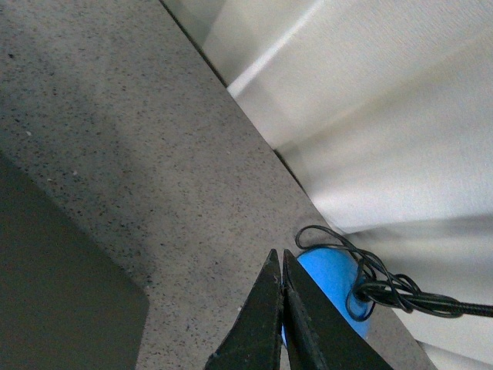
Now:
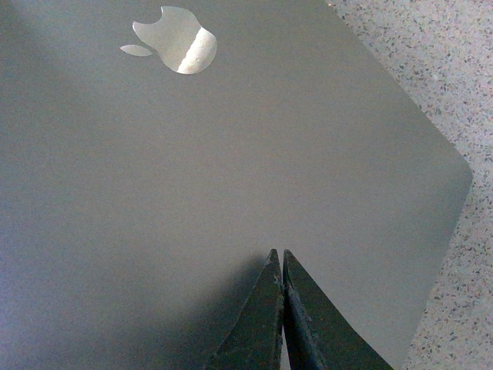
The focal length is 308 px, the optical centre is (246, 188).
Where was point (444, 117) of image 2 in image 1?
[141, 257]
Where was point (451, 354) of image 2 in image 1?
out of view
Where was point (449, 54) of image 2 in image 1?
[151, 210]
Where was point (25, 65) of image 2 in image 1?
out of view
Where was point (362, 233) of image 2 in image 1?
out of view
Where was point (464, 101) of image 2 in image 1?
[160, 244]
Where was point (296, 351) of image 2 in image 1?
on the gripper
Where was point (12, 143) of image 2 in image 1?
out of view
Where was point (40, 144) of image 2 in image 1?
out of view
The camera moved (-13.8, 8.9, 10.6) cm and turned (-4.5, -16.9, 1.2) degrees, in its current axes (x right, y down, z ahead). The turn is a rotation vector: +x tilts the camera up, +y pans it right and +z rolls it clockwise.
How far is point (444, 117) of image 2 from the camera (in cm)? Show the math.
Match in image 1: (141, 257)
Lens distortion: small
Without the rotation = (141, 257) rotated by (4.5, 16.9, -1.2) degrees = (238, 230)
Shift in x = 238 - 444 = -206 px
Pixels from centre = 238 - 246 = -8 px
Depth = (focal length * move right - pixels from centre * move ahead) / shift = (308 * (-13.8) - (-8) * 10.6) / (-206) = (-4250.4 - (-84.8)) / (-206) = -4165.6 / (-206) = 20.2 cm
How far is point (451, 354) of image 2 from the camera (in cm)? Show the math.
Match in image 1: out of view, so can't triangulate
Depth ≈ 18.4 cm
